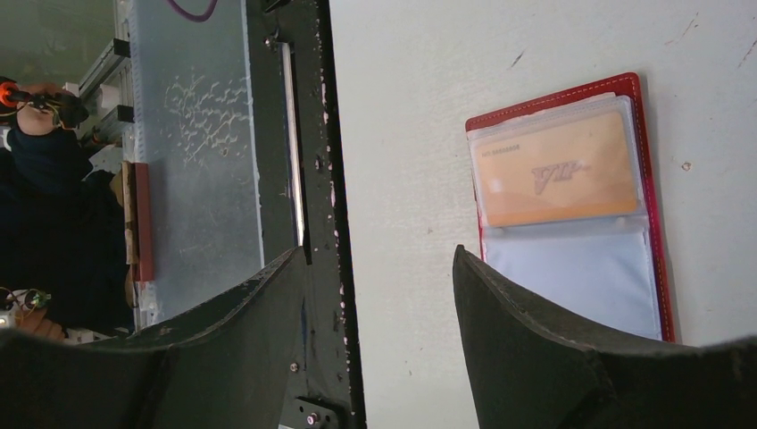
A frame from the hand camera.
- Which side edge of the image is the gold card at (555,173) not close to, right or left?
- Left.
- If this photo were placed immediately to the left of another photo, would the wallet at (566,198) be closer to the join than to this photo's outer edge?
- Yes.
